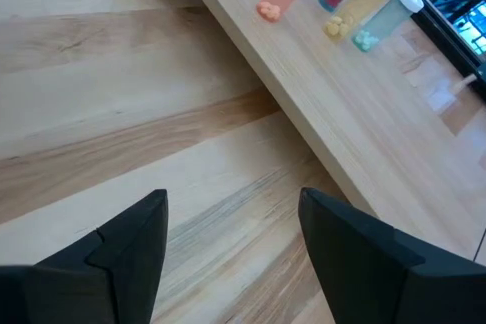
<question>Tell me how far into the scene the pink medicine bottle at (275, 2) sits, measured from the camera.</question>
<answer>27.7 centimeters.</answer>
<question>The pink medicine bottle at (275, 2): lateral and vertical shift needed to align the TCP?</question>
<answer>5.1 centimeters right, 7.8 centimeters up.</answer>
